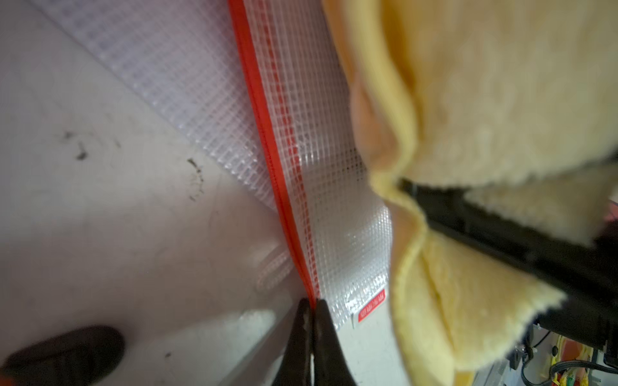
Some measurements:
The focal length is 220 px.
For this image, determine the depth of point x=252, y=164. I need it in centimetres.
8.0 centimeters
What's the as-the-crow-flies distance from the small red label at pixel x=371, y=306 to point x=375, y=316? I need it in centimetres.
0.8 centimeters
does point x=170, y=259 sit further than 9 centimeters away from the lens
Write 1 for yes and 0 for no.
0
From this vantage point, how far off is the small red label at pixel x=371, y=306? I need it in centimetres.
12.5 centimeters
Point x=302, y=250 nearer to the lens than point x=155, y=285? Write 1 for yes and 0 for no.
0
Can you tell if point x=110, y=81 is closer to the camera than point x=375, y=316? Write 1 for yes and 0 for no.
1
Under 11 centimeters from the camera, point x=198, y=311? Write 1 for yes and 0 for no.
1
